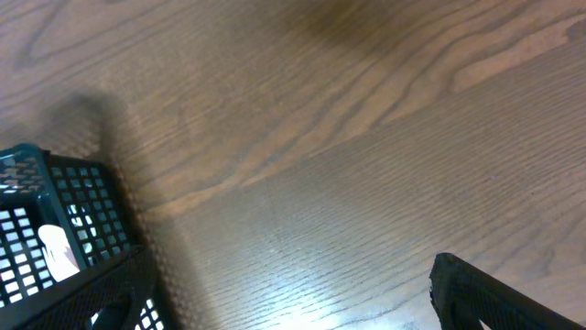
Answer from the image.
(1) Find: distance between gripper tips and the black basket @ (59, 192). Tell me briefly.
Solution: Approximately 24.9 centimetres.
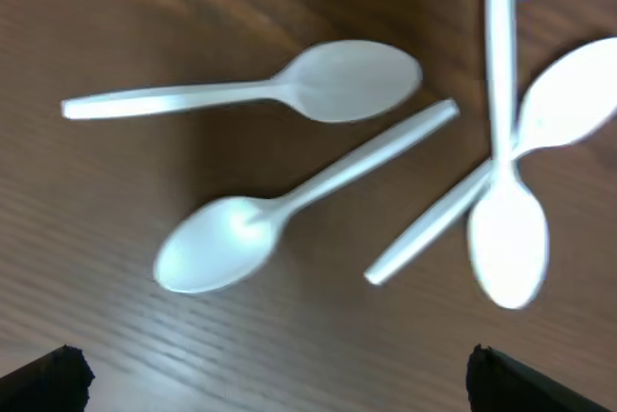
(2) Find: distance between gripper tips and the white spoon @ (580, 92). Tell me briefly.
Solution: Approximately 21.0 centimetres.
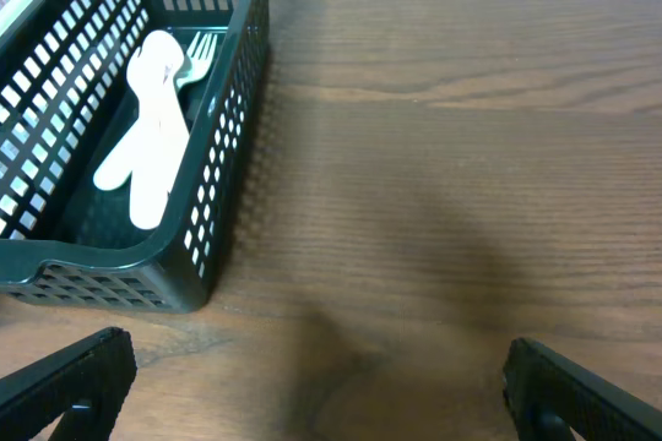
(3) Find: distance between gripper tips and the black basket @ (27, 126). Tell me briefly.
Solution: Approximately 22.2 centimetres.
